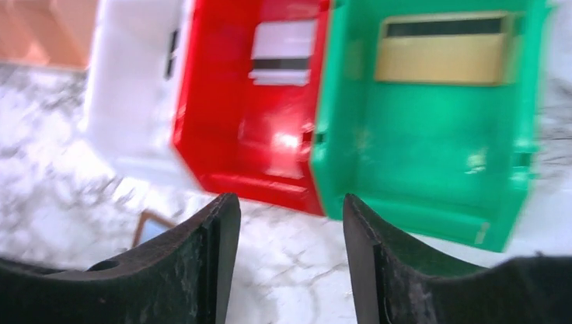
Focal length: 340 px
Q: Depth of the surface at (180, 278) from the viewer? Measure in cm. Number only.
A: 8.1
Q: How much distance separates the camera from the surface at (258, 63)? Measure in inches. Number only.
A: 12.5
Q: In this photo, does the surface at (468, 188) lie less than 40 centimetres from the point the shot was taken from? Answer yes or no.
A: Yes.
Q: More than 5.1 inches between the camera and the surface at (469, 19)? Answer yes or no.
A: Yes.
